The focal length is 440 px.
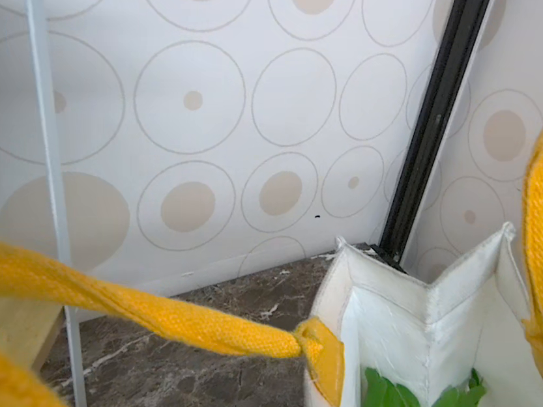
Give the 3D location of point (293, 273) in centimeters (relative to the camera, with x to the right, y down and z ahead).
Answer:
(3.1, 8.5, 56.2)

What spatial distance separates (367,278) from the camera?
268 mm

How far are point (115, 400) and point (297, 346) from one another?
10.14 inches

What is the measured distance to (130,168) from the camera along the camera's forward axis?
43.9 centimetres

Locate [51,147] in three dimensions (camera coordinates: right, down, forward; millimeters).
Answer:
(-99, -24, 223)

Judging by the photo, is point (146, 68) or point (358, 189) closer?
point (146, 68)

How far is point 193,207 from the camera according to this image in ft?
1.616

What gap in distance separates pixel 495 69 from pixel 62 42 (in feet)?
1.472

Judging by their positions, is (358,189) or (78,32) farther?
(358,189)

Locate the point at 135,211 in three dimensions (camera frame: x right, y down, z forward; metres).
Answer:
(-0.130, 0.009, 0.464)

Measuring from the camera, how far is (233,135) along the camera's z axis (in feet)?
1.535

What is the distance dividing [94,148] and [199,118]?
94mm

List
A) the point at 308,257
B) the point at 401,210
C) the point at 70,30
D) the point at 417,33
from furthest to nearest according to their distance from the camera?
the point at 401,210 → the point at 308,257 → the point at 417,33 → the point at 70,30

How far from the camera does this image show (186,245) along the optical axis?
1.680 ft

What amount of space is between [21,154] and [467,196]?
19.36 inches

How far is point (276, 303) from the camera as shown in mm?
516

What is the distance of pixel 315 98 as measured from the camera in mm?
490

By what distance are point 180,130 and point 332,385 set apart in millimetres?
295

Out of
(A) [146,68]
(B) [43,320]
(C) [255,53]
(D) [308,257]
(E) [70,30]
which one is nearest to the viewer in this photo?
(B) [43,320]

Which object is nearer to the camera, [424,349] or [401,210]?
[424,349]

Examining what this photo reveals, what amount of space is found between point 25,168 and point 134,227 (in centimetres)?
10.9

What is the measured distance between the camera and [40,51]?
0.203 meters

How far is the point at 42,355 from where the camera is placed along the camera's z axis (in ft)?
0.804
